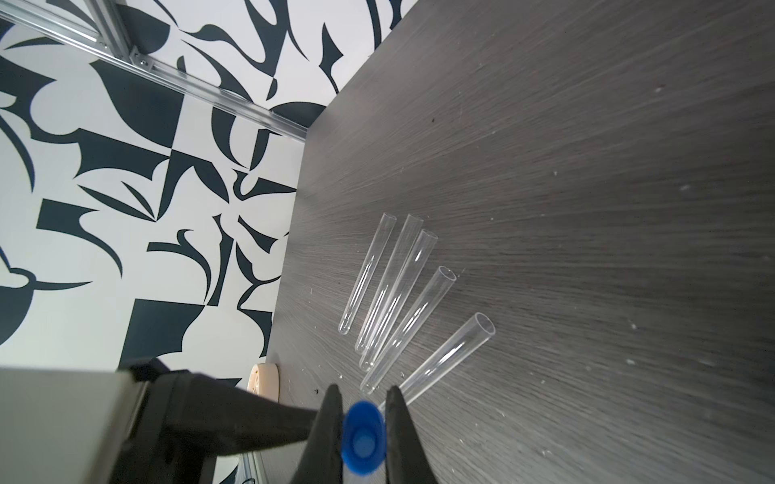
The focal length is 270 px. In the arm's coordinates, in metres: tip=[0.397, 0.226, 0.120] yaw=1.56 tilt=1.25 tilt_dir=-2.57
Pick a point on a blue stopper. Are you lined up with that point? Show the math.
Blue stopper: pixel (362, 436)
Going straight down, the gripper lands at: (542, 395)
Gap right in the image ~ 0.006 m (measured parallel to the ground, though from here the point appears left of the landing spot)
Gap up in the image ~ -0.009 m
Image right, in the arm's axes = (cos(yaw), sin(yaw)) = (cos(1.56), sin(1.56)) = (0.011, 1.000)
Image up, in the arm's axes = (-sin(yaw), cos(yaw)) = (-1.000, 0.011)
Move = gap right * image right + gap up * image up = 0.006 * (0.011, 1.000) + (-0.009) * (-1.000, 0.011) = (0.009, 0.006) m
Goal = tip + move = (0.397, 0.226) + (0.009, 0.006) = (0.406, 0.232) m
Length of the move = sqrt(0.009**2 + 0.006**2) = 0.011 m
Lined up (within 0.02 m)? 0.011 < 0.02, so yes
